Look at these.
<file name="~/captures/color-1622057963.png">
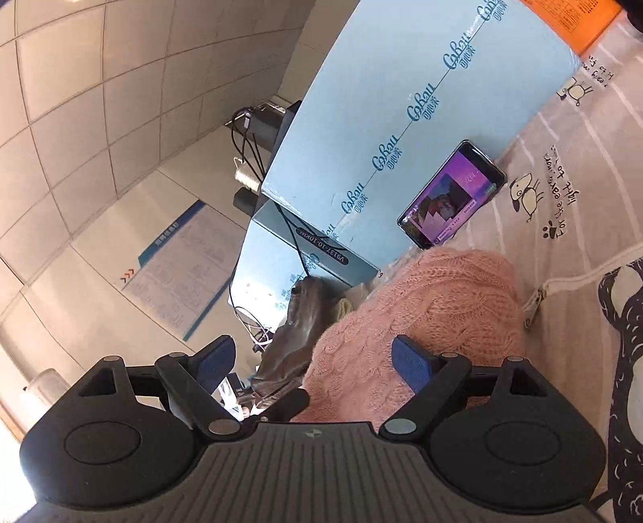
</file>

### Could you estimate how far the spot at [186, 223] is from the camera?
102.4 inches

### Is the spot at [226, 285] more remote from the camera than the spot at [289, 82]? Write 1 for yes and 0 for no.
0

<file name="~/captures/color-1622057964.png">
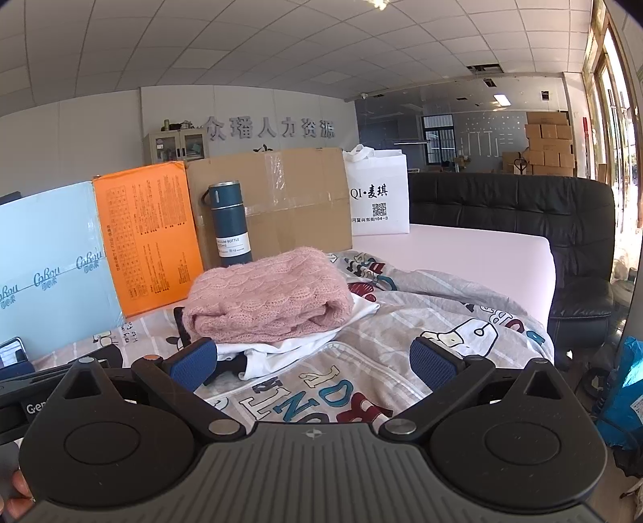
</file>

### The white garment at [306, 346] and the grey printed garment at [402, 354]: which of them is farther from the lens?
the white garment

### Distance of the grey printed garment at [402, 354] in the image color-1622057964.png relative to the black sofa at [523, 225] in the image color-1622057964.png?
61.9 inches

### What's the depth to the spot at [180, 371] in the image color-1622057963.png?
3.2 inches

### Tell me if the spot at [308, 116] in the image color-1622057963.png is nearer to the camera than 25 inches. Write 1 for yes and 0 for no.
1

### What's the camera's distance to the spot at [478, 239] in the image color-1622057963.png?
10.8 inches

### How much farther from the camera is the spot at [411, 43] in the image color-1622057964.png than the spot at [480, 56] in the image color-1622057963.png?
104.9 inches

